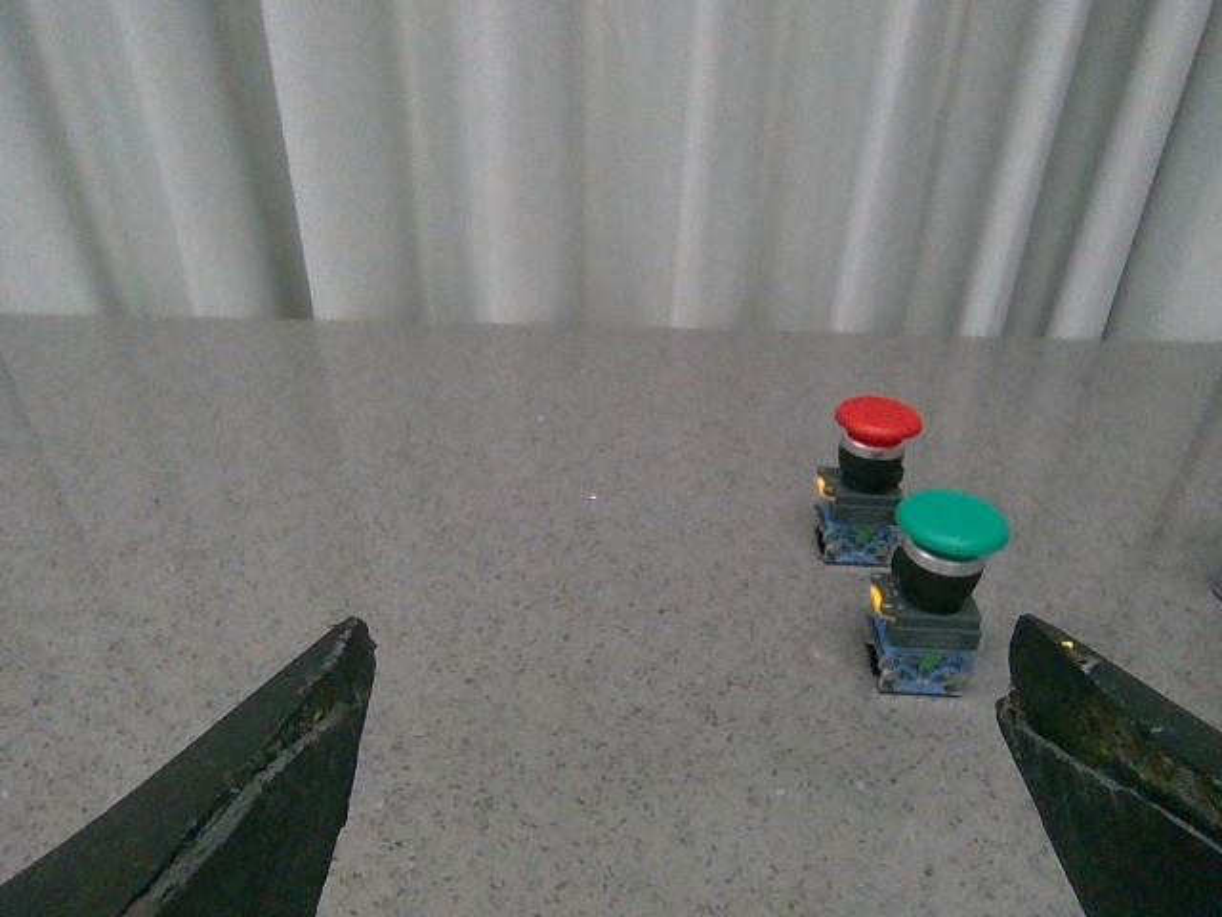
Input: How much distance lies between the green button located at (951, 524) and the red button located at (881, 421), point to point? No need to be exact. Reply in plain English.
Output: 0.08 metres or so.
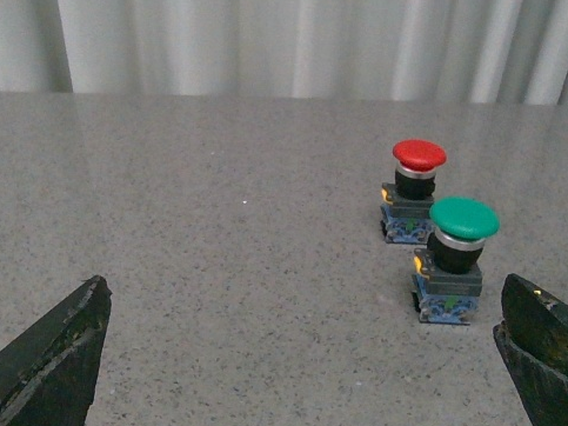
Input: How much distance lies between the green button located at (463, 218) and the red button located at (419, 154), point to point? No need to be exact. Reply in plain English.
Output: 0.08 metres or so.
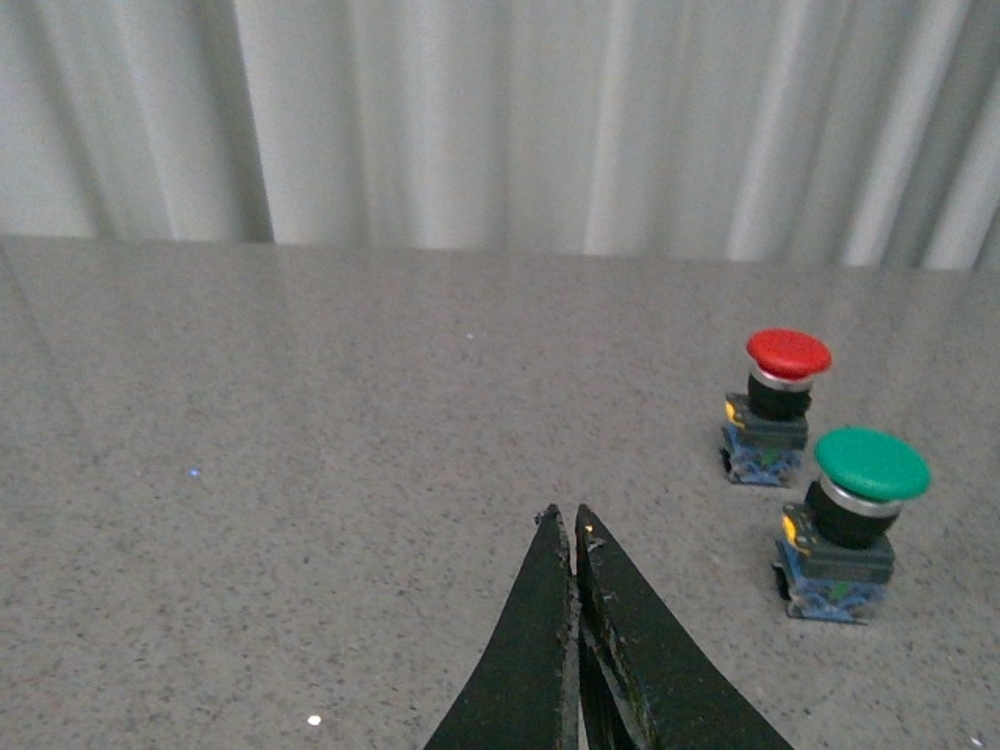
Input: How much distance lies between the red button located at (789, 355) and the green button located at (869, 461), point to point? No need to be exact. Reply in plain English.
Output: 0.08 metres or so.
